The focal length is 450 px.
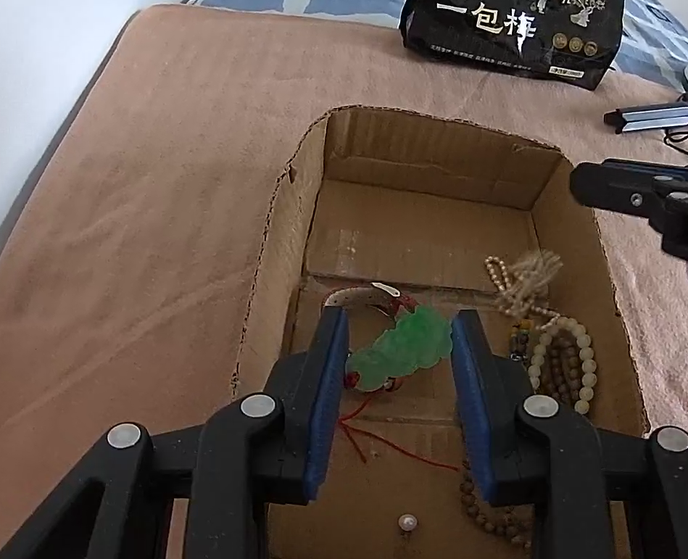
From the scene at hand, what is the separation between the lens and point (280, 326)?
8.78 inches

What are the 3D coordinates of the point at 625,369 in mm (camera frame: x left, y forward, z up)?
(-134, 184, -49)

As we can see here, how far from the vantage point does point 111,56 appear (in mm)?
369

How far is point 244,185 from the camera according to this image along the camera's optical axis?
0.978ft

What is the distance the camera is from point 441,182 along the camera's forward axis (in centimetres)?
29.5

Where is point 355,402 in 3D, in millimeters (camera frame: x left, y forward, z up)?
(-5, 225, -63)

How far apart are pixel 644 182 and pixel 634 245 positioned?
0.666 feet

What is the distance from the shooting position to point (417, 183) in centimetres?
29.8

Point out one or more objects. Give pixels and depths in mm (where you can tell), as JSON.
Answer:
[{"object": "green jade pendant", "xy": [407, 348]}, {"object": "pearl necklace", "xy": [522, 273]}, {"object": "loose pearl", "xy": [408, 523], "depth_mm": 190}, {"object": "open cardboard box", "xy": [279, 214], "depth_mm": 223}]

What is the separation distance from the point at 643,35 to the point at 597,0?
40.2cm

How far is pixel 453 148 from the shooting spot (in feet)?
0.899

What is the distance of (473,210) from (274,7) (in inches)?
14.66

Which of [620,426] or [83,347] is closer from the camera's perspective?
[620,426]

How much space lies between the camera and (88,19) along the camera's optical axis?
31.0 cm

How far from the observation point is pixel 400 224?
0.944 feet

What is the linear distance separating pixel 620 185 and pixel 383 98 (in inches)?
10.35

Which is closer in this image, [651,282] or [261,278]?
[261,278]

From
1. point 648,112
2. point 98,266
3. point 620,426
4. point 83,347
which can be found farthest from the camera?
point 648,112
